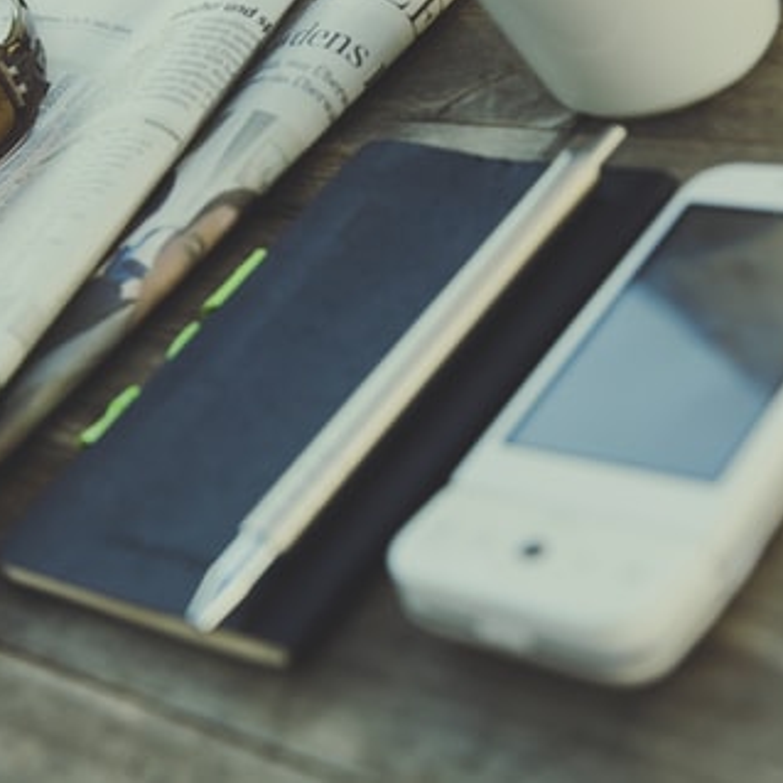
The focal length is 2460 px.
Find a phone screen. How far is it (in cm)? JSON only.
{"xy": [700, 342], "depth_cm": 42.1}
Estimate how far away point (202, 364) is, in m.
0.48
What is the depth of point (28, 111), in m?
0.59
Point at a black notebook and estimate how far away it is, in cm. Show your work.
Position in the image: (303, 379)
Opposite edges: (72, 600), (656, 173)
Size in pixels = √((656 − 72)² + (600 − 173)²) = 723 px
True size ≈ 13.5 cm
Distance from the camera = focal length × true size / size in pixels = 2460 × 13.5 / 723 = 45.9 cm
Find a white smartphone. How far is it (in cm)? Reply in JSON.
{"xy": [673, 420], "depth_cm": 40.7}
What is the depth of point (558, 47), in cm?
48.3
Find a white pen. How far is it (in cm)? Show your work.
Position in the image: (396, 381)
Opposite edges: (190, 622), (612, 126)
Size in pixels = √((612 − 190)² + (622 − 126)²) = 651 px
True size ≈ 11.6 cm
Distance from the camera = focal length × true size / size in pixels = 2460 × 11.6 / 651 = 43.8 cm
